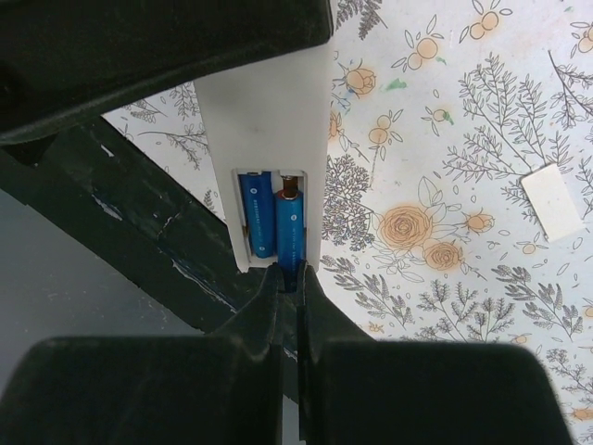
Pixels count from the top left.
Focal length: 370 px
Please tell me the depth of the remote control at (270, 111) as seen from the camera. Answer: 95 mm
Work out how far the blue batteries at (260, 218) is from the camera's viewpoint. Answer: 129 mm
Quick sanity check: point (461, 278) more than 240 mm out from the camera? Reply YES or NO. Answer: YES
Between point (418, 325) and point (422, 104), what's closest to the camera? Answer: point (422, 104)
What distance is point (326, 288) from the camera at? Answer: 328 mm
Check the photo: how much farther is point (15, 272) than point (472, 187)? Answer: 107 mm
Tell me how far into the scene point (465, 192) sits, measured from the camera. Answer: 267 mm
